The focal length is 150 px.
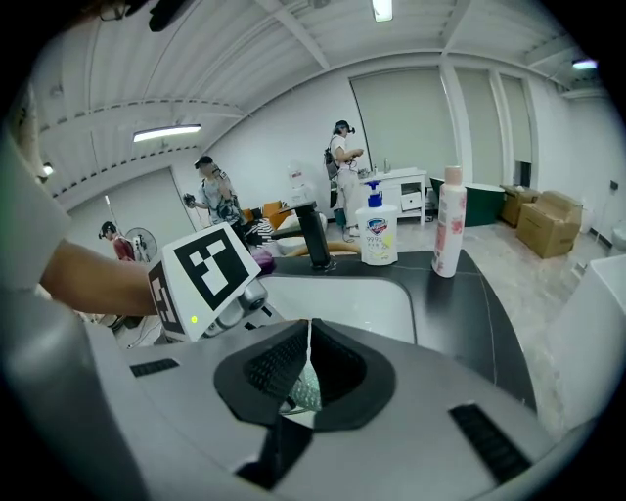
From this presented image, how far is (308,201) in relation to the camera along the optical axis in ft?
8.952

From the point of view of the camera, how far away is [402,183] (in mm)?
1812

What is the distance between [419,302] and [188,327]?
325 millimetres

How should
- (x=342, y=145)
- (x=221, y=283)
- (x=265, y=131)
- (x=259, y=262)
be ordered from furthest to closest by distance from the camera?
1. (x=265, y=131)
2. (x=342, y=145)
3. (x=259, y=262)
4. (x=221, y=283)

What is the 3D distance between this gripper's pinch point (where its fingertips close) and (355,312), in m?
0.221

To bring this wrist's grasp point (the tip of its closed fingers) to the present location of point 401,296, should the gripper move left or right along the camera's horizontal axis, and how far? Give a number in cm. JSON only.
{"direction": "right", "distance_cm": 18.8}

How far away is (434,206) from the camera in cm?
199.5

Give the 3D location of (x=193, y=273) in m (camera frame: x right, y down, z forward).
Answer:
(-0.083, 0.017, 0.085)

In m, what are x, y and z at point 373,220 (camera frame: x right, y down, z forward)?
(0.129, -0.060, 0.303)

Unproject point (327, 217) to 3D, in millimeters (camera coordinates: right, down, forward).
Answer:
(288, -634, 3017)

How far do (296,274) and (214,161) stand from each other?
4.604m

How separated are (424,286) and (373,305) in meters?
0.114

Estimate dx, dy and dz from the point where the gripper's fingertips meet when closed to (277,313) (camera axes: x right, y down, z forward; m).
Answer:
(-0.038, 0.029, 0.068)

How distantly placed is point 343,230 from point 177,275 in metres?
2.533

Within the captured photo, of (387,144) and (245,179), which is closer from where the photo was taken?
(387,144)

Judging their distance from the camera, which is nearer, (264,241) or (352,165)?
(352,165)

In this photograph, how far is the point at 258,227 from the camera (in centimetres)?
306.0

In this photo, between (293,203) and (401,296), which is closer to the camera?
(401,296)

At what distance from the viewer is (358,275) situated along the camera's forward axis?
1.150 ft

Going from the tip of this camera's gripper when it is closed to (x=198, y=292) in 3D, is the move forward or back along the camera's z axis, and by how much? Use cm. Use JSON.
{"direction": "back", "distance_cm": 2.2}

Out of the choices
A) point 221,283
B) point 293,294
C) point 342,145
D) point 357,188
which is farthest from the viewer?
point 357,188

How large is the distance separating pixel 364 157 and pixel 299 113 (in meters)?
1.424

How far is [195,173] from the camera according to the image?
314.7 cm

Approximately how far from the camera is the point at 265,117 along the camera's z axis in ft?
7.669

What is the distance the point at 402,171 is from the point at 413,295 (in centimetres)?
243.4

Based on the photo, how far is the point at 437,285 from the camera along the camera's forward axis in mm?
245

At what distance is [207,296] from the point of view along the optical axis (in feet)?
0.297
